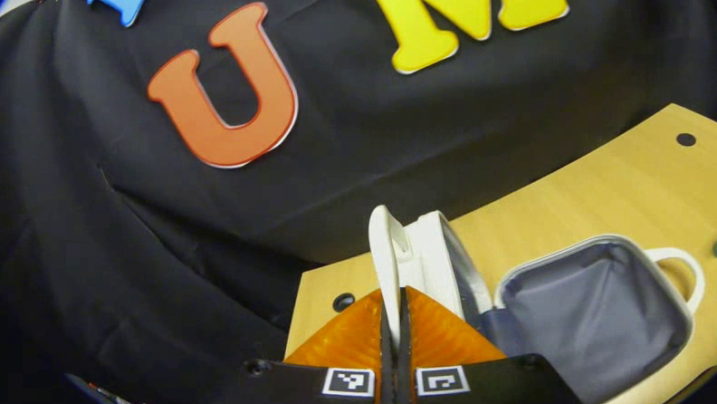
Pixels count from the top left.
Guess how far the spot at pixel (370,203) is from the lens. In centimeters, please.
Roughly 55.9 cm.

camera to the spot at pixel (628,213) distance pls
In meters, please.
Around 0.327 m.

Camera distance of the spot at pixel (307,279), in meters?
Estimated at 0.657 m.

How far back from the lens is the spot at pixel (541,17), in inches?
That's 12.2 in.

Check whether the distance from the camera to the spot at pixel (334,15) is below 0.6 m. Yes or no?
yes

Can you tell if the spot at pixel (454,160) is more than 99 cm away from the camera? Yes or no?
no

